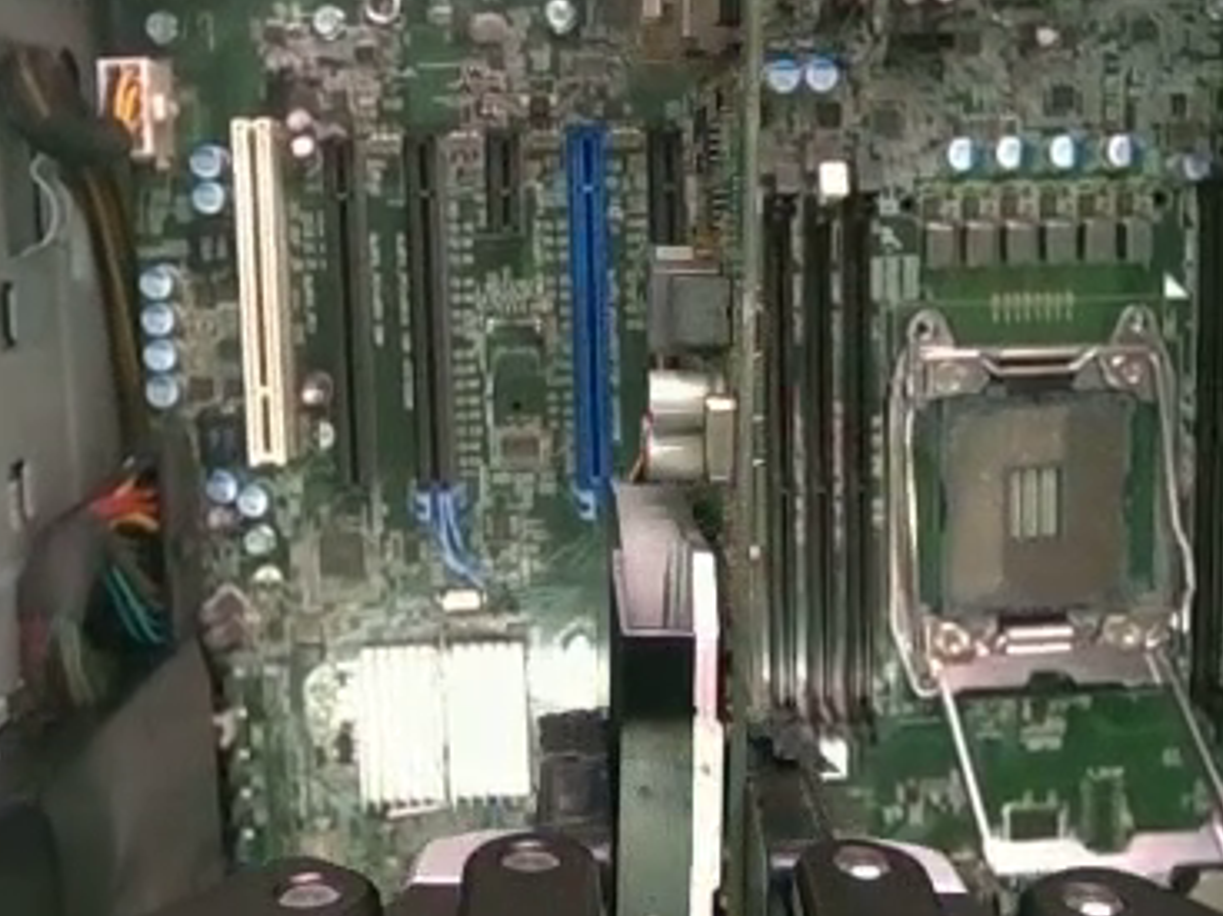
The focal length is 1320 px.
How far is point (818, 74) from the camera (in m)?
0.326
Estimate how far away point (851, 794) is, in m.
0.352
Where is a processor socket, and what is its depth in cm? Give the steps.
Pixel: (1038, 557)
Opposite edges: (1037, 349), (1042, 672)
Apparent size = √((1042 − 1037)² + (672 − 349)²) = 323 px
Physical size ≈ 8.5 cm
Depth = focal length × physical size ÷ apparent size = 1320 × 8.5 ÷ 323 = 34.7 cm
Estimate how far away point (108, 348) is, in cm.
33.2
